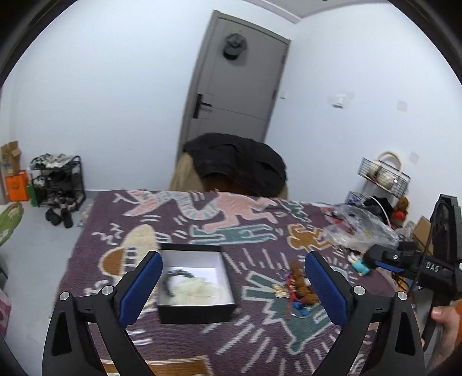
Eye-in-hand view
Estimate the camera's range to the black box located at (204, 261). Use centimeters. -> Around 30.1 cm.
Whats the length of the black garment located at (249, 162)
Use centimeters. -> Around 48.3 cm.
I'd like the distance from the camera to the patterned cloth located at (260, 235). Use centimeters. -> Around 44.6 cm.
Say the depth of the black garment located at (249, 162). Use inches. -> Around 30.3 in.
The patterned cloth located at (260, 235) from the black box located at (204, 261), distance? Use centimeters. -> Around 19.0 cm.
